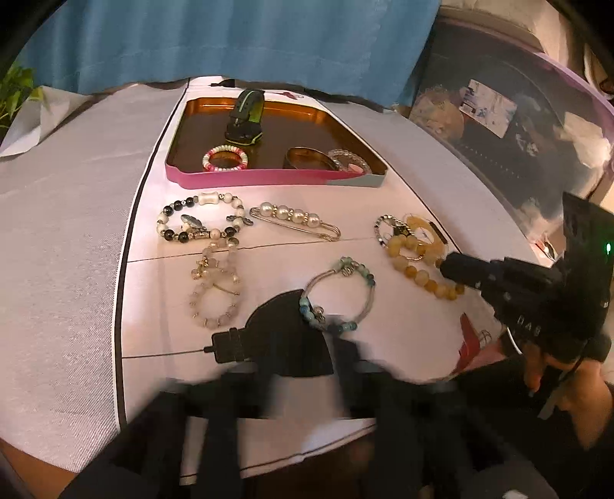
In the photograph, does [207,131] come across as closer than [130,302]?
No

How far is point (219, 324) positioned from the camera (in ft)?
0.400

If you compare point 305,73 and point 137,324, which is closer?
point 137,324

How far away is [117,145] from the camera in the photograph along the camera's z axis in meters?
0.204

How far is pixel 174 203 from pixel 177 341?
0.107 m

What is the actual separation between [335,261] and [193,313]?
0.340ft

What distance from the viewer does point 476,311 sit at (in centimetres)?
18.0

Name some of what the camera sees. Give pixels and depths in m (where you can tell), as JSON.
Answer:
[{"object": "black-and-white charm bracelet", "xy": [200, 220]}, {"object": "pale pink bead bracelet", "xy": [215, 291]}, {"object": "blue-bead bangle", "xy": [338, 295]}, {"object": "pearl pin", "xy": [295, 220], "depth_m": 0.184}, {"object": "pink-and-white bead bracelet", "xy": [225, 158]}, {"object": "pink tray", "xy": [253, 179], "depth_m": 0.198}]

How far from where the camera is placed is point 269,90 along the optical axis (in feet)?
1.533

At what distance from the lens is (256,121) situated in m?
0.262

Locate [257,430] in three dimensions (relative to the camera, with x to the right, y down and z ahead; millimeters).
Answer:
(-23, 83, 92)

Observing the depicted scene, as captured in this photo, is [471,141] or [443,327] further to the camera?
[471,141]

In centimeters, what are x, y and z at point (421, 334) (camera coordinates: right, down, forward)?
(8.4, 5.4, 15.0)

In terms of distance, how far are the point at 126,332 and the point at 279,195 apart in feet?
0.533

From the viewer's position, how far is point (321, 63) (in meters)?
0.409

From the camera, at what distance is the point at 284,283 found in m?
0.150

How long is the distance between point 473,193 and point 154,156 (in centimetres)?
53.6

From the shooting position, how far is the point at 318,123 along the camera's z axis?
1.188ft
